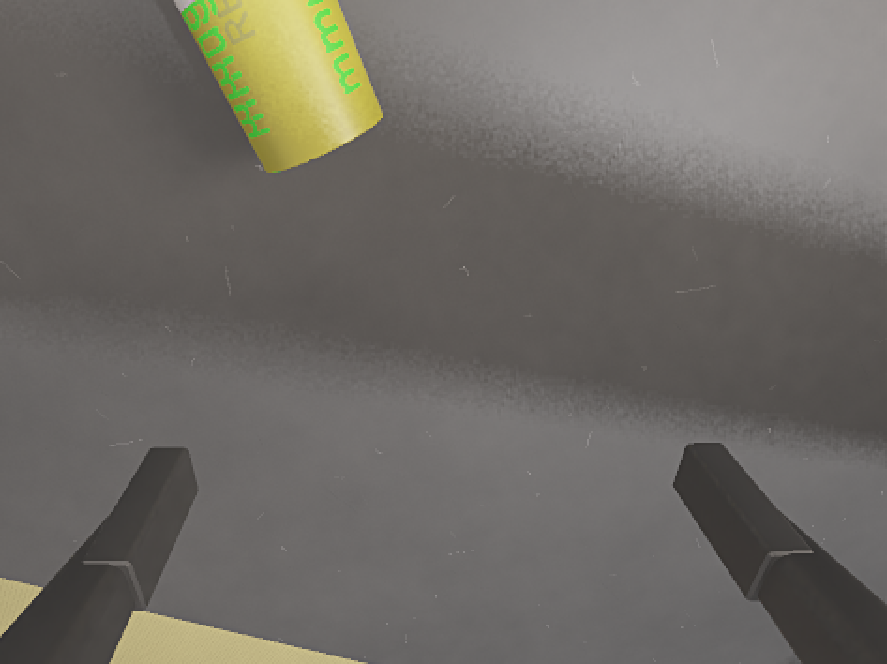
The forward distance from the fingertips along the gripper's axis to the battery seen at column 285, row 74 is 0.04 m.
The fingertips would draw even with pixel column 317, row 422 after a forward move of 0.08 m.
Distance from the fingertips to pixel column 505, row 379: 0.09 m.
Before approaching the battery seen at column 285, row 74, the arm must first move 0.03 m to the left and 0.07 m up.
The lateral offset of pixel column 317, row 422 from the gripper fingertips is 0.04 m to the left.
